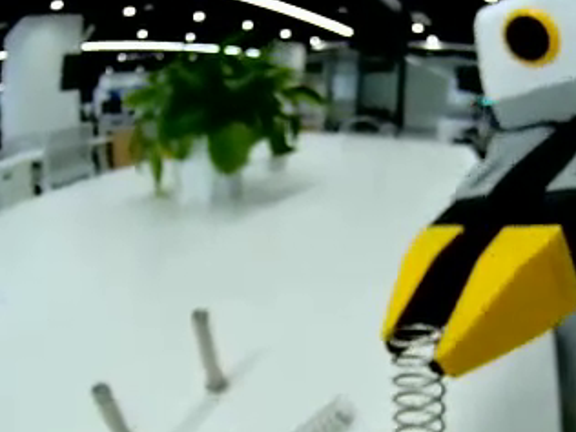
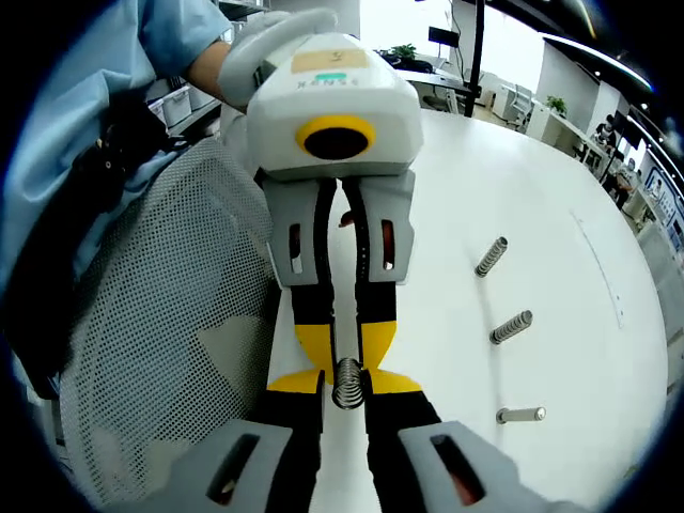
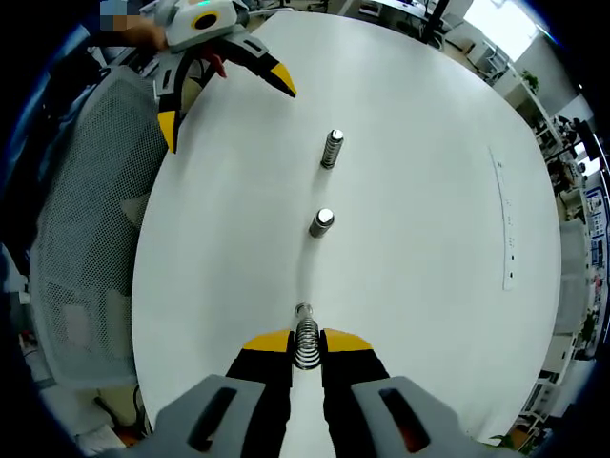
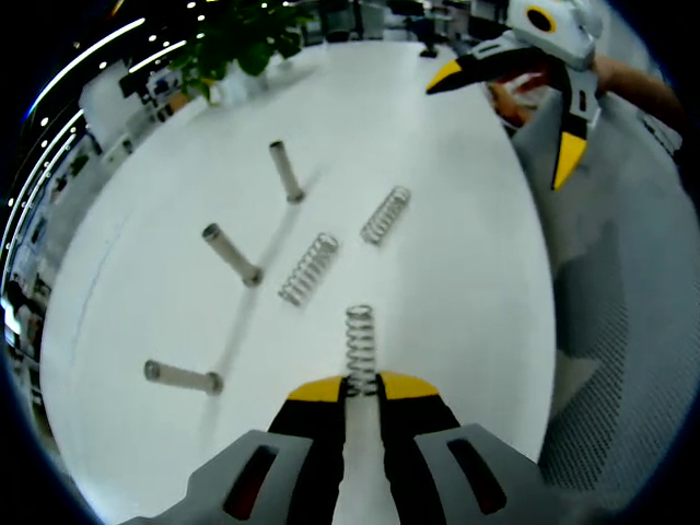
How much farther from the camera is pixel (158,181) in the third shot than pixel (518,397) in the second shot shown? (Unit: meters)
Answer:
0.057
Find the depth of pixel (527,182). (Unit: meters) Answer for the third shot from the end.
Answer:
0.353
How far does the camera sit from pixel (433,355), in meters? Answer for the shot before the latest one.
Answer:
0.196
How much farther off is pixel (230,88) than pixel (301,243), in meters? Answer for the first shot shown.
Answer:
0.106
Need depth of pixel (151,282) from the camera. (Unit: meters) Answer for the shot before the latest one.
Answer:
0.185
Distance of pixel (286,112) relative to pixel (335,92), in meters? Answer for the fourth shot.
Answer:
0.106
